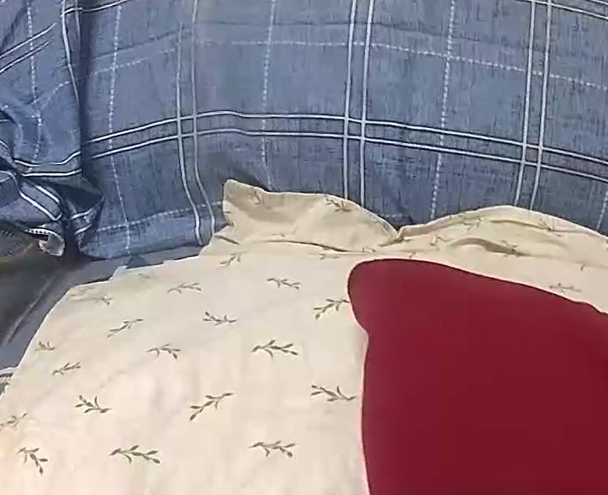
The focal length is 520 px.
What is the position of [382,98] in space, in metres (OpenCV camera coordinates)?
(0.063, -0.132, 0.438)

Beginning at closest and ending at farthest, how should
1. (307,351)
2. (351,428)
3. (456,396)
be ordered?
(456,396) < (351,428) < (307,351)

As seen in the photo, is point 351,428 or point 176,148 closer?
point 351,428

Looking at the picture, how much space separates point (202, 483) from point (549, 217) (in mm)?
360

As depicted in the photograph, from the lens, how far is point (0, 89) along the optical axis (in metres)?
0.479

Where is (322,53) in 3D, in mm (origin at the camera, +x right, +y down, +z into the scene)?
(11, -174, 442)

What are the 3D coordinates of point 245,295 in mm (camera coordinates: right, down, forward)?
(-42, 34, 371)

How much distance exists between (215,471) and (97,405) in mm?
91

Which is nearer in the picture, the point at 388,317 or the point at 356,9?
the point at 388,317

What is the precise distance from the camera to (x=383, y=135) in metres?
0.443

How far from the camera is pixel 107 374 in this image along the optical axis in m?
0.302

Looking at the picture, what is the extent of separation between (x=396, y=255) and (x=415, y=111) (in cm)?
13.1

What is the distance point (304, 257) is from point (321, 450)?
0.198 meters

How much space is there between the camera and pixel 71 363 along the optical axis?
323 millimetres

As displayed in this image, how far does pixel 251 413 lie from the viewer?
0.885ft

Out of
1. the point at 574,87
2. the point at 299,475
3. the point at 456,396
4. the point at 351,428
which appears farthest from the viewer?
the point at 574,87

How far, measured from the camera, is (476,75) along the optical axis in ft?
1.408

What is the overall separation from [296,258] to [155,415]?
18.2 cm

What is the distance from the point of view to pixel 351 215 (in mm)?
455

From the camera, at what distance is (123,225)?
0.500 meters

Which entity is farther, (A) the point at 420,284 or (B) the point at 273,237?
(B) the point at 273,237

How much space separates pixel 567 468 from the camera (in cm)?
15.8

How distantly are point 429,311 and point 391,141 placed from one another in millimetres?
240
